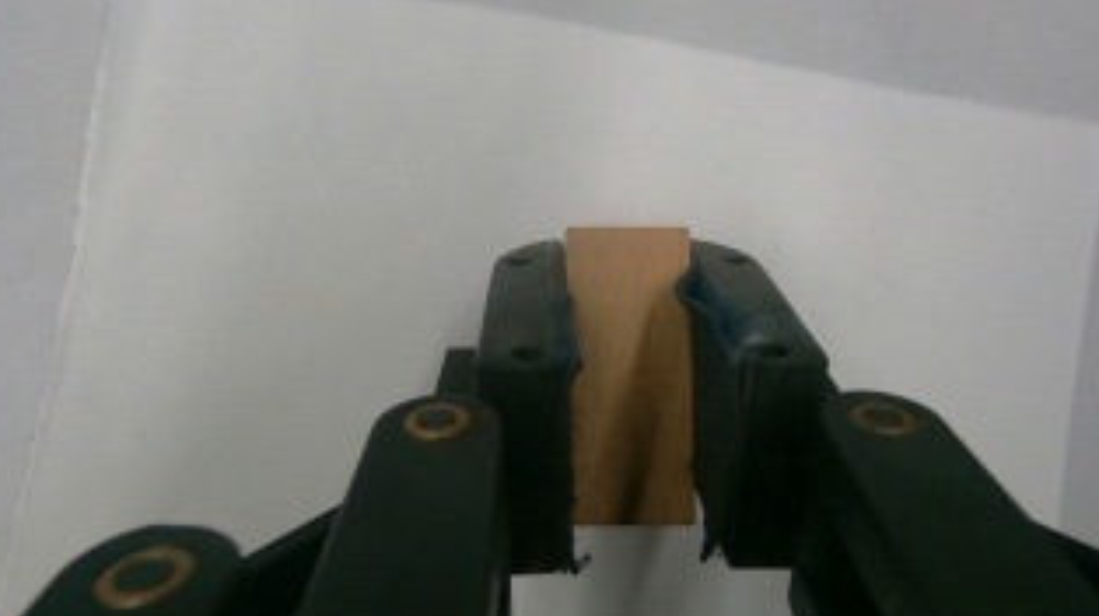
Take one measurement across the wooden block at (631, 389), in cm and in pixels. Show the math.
Real size ≈ 4.0 cm
Edge pixels: (627, 227), (635, 521)
Size in pixels = sqrt((635 - 627)^2 + (521 - 227)^2) = 294 px
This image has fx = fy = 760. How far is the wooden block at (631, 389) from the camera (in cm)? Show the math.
Depth = focal length * real size / size in pixels = 760 * 4.0 / 294 = 10.3 cm
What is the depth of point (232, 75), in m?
0.116
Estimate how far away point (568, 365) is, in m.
0.083
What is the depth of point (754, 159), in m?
0.116
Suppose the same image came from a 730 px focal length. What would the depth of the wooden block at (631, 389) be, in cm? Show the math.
Depth = focal length * real size / size in pixels = 730 * 4.0 / 294 = 9.9 cm
